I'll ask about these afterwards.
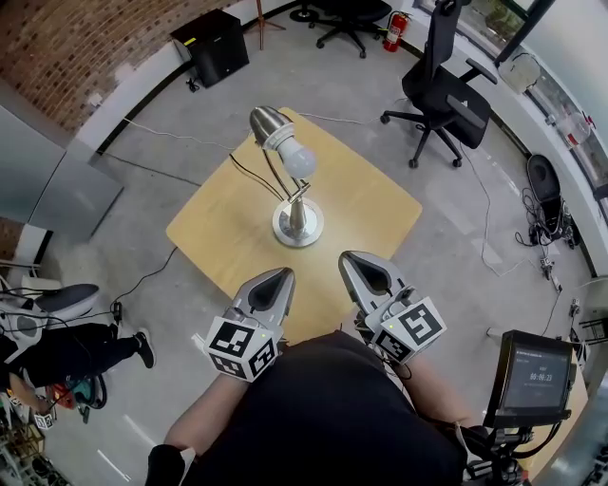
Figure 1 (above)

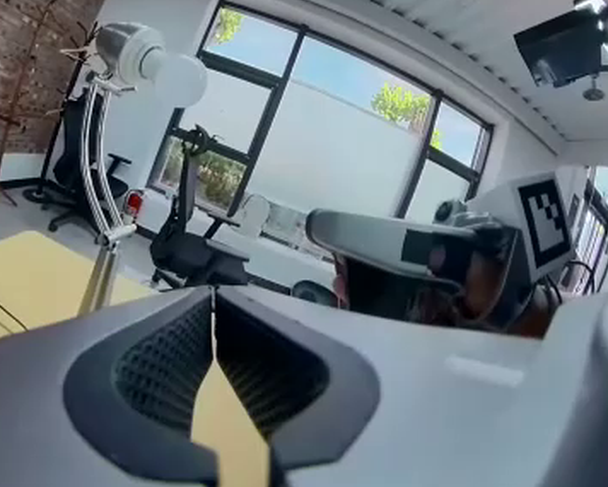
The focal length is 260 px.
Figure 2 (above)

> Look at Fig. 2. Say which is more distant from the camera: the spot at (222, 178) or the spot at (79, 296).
The spot at (222, 178)
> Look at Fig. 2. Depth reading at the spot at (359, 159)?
About 268 cm
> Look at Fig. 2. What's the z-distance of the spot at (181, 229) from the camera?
About 124 cm
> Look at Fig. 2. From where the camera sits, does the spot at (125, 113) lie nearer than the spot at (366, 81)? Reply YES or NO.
YES
